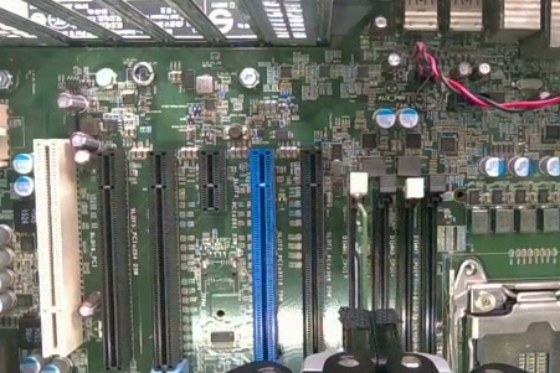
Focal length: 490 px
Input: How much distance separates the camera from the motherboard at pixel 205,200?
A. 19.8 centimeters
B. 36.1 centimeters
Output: A
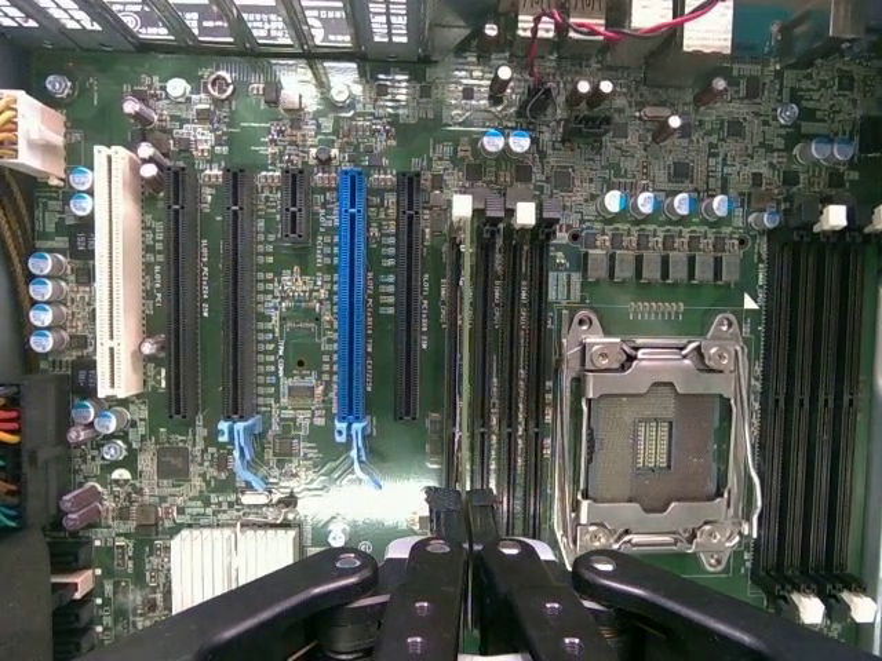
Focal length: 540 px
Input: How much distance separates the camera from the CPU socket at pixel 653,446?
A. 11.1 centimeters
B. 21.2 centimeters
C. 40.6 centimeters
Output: B
